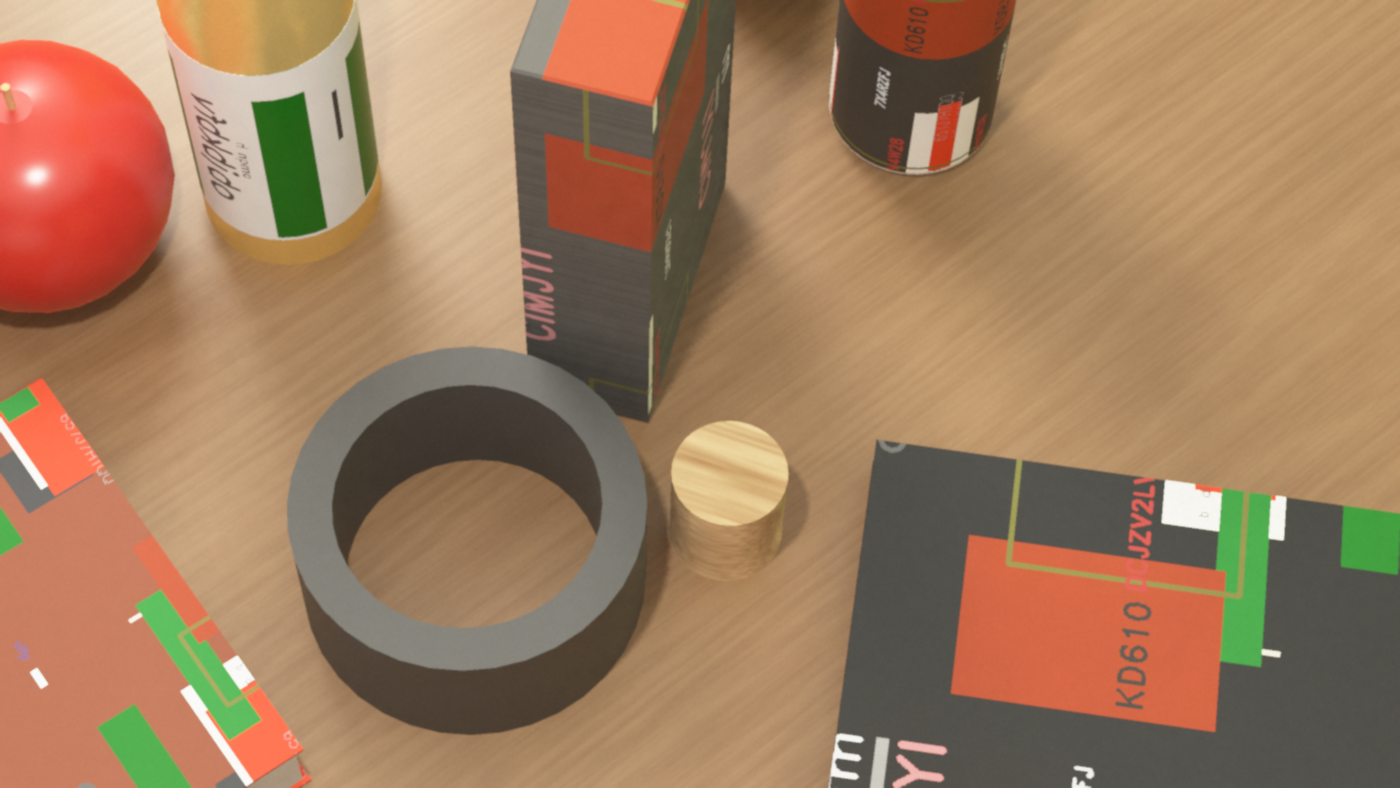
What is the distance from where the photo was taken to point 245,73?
82.2 centimetres

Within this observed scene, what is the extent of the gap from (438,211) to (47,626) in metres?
0.187

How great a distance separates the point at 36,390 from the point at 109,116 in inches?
3.29

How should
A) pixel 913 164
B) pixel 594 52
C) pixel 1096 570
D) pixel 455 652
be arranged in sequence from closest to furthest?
pixel 594 52 → pixel 455 652 → pixel 1096 570 → pixel 913 164

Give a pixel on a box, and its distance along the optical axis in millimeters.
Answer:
[618,180], 774 millimeters

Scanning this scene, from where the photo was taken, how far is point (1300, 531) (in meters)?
0.863

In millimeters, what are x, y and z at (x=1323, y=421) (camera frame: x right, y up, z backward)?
(191, -8, -897)

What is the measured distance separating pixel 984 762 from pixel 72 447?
280 mm

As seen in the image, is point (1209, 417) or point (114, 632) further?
point (1209, 417)

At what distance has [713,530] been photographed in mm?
838

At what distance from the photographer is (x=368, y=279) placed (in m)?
0.913

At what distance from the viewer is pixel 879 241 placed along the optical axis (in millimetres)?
924

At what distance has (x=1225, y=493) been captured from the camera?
2.848ft

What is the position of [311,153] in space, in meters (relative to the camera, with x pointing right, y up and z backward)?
(-0.115, 0.071, -0.864)

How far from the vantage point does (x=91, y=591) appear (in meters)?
0.834

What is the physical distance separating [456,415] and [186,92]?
12.2 cm

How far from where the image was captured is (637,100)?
2.423 feet
